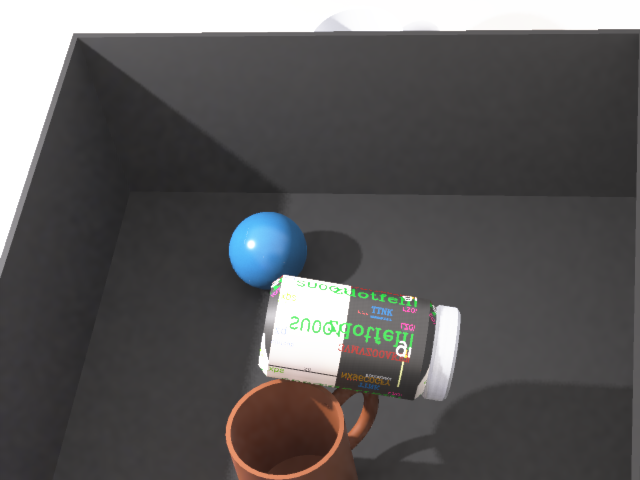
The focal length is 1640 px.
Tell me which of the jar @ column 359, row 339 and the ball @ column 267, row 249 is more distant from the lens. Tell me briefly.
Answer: It's the ball.
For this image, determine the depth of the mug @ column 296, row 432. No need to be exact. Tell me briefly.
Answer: It's 109 centimetres away.
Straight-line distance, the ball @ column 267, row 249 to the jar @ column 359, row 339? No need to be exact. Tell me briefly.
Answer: About 19 centimetres.
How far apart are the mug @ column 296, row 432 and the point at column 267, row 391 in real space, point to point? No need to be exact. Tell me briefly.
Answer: Looks like 5 centimetres.
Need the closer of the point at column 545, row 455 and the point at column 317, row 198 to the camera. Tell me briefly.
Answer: That would be the point at column 545, row 455.
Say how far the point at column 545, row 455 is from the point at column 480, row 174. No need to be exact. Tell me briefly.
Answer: About 24 centimetres.
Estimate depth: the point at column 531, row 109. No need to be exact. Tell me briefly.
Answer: I'd say 116 centimetres.
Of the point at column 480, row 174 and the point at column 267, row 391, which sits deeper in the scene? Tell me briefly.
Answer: The point at column 480, row 174.
